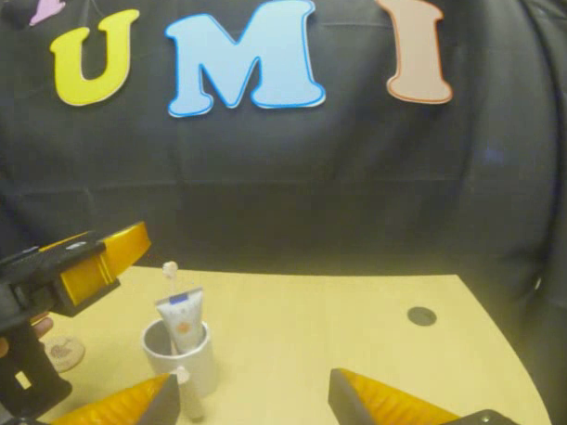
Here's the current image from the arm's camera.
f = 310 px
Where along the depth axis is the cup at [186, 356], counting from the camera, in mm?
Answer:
Close to 250 mm.
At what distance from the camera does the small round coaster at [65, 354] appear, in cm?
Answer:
Somewhere near 30.9 cm.
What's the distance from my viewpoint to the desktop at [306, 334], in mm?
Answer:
Close to 406 mm.
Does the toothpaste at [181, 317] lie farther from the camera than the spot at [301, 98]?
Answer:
no
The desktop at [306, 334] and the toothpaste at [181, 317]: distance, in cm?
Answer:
23.0 cm
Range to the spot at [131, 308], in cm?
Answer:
Its depth is about 45.4 cm.
